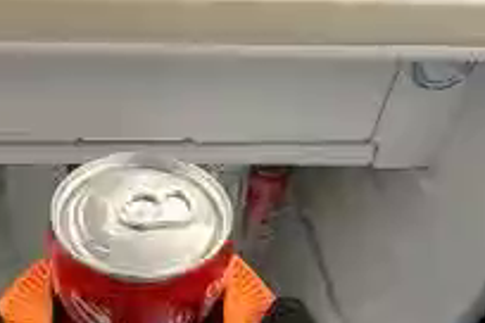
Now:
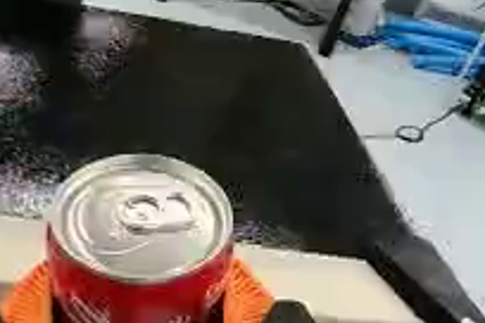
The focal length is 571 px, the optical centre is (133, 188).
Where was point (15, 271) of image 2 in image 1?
out of view
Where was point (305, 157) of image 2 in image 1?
out of view
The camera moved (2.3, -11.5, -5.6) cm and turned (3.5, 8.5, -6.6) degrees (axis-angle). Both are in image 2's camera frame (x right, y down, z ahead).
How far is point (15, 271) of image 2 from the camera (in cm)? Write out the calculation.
Same point in image 1: out of view, so can't triangulate
Depth ≈ 29.5 cm
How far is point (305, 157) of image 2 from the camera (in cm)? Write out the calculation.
Same point in image 1: out of view, so can't triangulate
Depth ≈ 44.5 cm
